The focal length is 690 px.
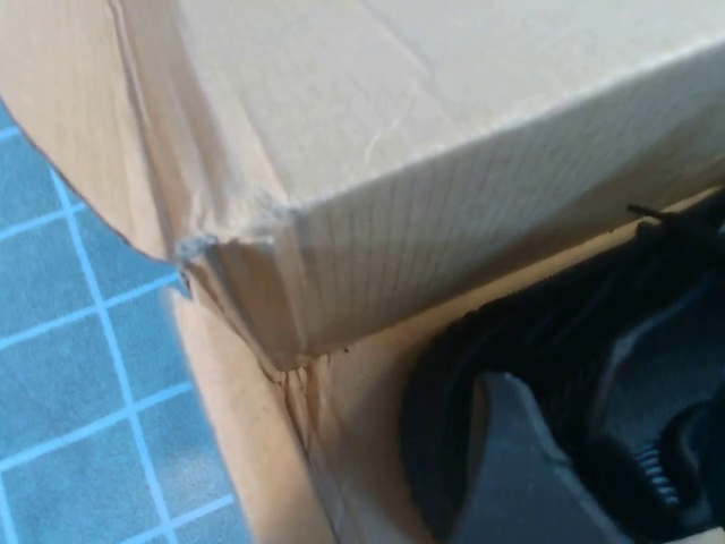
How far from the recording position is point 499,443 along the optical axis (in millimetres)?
85

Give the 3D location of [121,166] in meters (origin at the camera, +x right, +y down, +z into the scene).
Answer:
(-0.052, -0.027, 0.152)

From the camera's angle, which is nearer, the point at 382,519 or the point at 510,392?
the point at 510,392

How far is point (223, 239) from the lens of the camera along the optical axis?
0.447ft

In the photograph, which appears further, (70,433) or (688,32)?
(70,433)

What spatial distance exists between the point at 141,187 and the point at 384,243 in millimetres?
59

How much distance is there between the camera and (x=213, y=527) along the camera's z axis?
0.24 metres

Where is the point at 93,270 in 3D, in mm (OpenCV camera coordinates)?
(-102, -6, 266)

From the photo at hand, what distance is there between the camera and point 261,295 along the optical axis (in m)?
0.17

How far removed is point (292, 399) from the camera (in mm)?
248

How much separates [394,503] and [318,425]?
0.123 ft

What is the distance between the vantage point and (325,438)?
0.24 m

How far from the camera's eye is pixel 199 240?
0.446 feet

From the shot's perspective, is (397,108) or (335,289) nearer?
(397,108)

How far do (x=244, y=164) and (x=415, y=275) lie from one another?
0.08 m

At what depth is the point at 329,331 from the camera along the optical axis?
225 mm

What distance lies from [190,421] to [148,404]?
0.02 m
